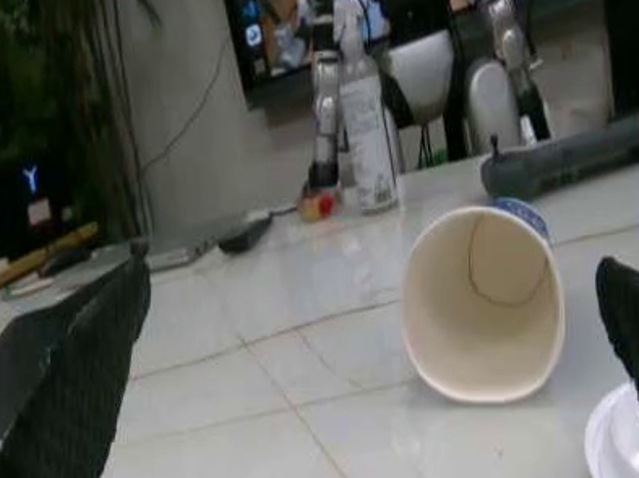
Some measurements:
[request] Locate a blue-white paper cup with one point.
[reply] (487,300)
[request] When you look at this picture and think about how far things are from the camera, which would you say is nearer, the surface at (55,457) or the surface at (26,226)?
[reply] The surface at (55,457).
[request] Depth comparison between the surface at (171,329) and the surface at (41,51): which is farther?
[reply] The surface at (41,51).
